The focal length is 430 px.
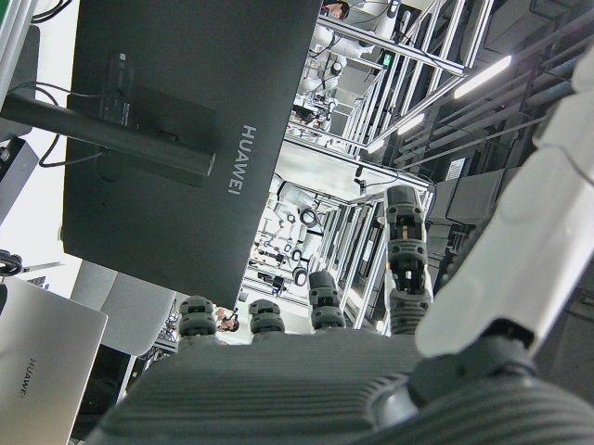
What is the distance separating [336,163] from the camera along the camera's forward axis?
218.1 cm

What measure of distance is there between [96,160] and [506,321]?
68.5 cm

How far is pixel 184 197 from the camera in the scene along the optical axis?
2.170 ft

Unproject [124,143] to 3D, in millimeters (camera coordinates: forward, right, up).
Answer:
(549, -221, 105)

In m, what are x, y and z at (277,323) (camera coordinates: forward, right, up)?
(0.210, -0.010, -0.048)

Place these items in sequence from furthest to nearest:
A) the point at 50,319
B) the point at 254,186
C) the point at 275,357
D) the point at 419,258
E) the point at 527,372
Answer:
the point at 50,319 > the point at 254,186 > the point at 419,258 > the point at 275,357 > the point at 527,372

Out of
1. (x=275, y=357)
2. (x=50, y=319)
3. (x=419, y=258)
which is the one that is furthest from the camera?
(x=50, y=319)

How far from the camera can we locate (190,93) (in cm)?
60.2

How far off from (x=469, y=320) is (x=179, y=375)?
5.7 centimetres

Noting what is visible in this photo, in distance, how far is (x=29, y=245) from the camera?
2.602 ft

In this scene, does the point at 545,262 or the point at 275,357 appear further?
the point at 275,357

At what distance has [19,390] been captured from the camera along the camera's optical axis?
2.465ft

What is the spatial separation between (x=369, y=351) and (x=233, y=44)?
22.10 inches

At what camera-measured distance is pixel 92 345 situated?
0.74 m

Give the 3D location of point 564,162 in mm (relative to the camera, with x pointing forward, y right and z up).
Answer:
(71, 44, 10)

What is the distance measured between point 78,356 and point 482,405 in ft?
2.69

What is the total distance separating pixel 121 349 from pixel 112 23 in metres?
1.38

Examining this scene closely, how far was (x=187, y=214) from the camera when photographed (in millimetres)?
672

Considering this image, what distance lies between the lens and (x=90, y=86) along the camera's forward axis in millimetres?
615

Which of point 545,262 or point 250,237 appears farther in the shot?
point 250,237

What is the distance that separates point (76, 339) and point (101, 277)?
1.02 m

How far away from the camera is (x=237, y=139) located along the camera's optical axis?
2.030 feet
